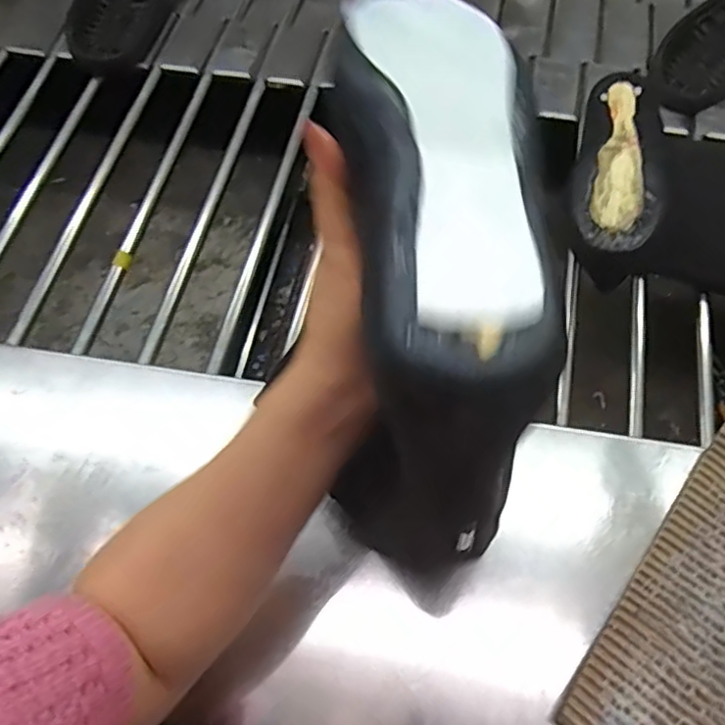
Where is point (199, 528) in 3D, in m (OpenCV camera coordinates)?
(-0.083, 0.087, 0.346)

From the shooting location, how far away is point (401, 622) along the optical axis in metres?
0.969

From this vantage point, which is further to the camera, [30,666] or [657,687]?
[657,687]

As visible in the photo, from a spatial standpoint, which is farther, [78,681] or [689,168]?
[689,168]

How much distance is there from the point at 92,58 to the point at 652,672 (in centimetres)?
83.8

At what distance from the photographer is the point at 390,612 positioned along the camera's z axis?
97.7 centimetres

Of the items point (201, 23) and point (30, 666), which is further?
point (201, 23)

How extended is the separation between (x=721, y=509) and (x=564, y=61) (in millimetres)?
560

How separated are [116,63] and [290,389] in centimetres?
60.8

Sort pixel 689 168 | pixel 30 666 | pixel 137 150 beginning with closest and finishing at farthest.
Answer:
pixel 30 666 → pixel 689 168 → pixel 137 150

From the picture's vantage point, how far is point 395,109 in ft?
0.825

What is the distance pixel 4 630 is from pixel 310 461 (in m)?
0.149

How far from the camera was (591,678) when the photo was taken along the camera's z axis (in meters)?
0.400

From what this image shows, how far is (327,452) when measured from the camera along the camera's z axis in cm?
33.3

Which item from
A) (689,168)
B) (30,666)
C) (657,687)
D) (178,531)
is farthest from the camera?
(689,168)

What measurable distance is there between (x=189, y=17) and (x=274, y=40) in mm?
115

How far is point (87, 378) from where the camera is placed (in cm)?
55.2

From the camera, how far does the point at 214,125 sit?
77.4 cm

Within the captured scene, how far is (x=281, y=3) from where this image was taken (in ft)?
2.653

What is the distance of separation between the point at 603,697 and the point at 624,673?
22 millimetres

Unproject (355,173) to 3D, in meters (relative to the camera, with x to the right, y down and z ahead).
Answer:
(-0.002, -0.080, 0.269)

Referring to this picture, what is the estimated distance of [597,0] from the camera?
781 mm

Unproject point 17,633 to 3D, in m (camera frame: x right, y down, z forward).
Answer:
(-0.150, 0.119, 0.300)
